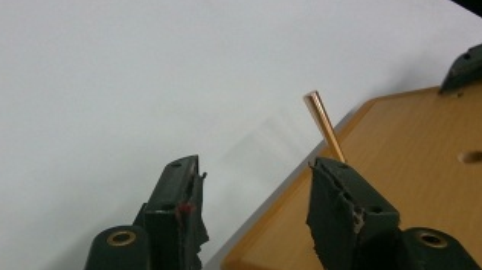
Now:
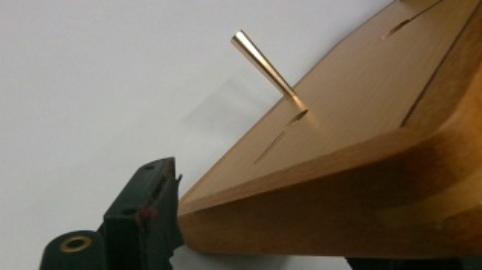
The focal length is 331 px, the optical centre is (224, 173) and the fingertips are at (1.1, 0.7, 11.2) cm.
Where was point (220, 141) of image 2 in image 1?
[257, 183]
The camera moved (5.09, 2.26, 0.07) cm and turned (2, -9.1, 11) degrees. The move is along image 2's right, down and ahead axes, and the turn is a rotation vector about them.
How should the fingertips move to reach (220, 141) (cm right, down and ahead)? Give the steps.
Same point in image 1: (257, 183)
Lens distortion: small
Without the rotation = (257, 183) rotated by (-2, 9.1, -11) degrees = (314, 183)
Shift in x = 314 − 220 = 94 px
Pixels from centre = 314 − 224 = 90 px
Depth = (focal length × move right − pixels from centre × move ahead) ÷ shift = (331 × 5.09 − 90 × 0.07) ÷ 94 = (1684.79 − 6.3) ÷ 94 = 1678.49 ÷ 94 = 17.9 cm
Right of the camera = (x − centre x) × depth ÷ focal length = (220 − 224) × 17.9 ÷ 331 = -0.2 cm
Down from the camera = (y − centre y) × depth ÷ focal length = (141 − 173) × 17.9 ÷ 331 = -1.7 cm
From the fingertips = (right, down, depth) − fingertips = (-0.2, -1.7, 17.9) − (1.1, 0.7, 11.2) = (-1.3, -2.4, 6.7) cm
Would the fingertips close on that exact spot? no
